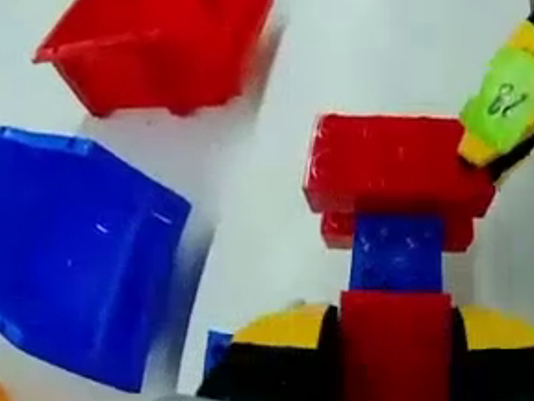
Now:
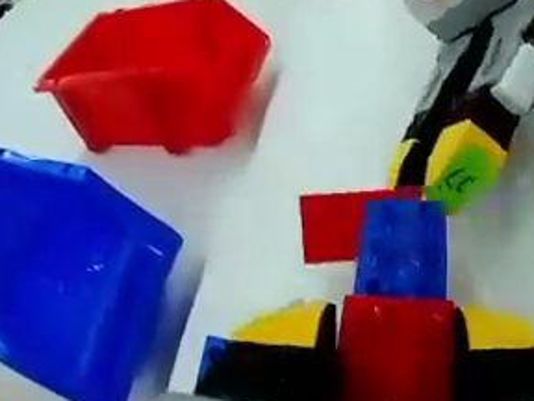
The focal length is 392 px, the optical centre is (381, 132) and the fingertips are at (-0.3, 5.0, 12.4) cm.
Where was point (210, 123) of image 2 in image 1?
[215, 82]
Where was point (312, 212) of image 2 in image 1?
[321, 174]
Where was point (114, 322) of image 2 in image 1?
[126, 296]
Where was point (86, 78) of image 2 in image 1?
[85, 45]
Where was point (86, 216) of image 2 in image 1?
[93, 190]
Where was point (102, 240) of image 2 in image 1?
[110, 213]
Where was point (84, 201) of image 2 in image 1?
[90, 175]
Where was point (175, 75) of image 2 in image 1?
[177, 36]
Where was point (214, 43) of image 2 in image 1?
[216, 2]
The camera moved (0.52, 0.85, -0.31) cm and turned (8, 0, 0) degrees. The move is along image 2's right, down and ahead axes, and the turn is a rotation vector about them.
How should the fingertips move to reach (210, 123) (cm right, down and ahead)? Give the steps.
Match in image 1: (215, 82)
Lens distortion: too large to triangulate
Depth by eye: about 26.1 cm
Right of the camera: about -12.2 cm
Down from the camera: about -0.7 cm
Offset = (right, down, depth) - fingertips = (-12.2, -0.7, 26.1) - (-0.3, 5.0, 12.4) = (-11.9, -5.7, 13.7) cm
Would closing now pinch that exact spot? no
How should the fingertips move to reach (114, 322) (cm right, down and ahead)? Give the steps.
Match in image 1: (126, 296)
Lens distortion: too large to triangulate
Depth by eye: about 14.3 cm
Right of the camera: about -13.2 cm
Down from the camera: about 9.3 cm
Offset = (right, down, depth) - fingertips = (-13.2, 9.3, 14.3) - (-0.3, 5.0, 12.4) = (-12.9, 4.3, 1.9) cm
Would closing now pinch that exact spot? no
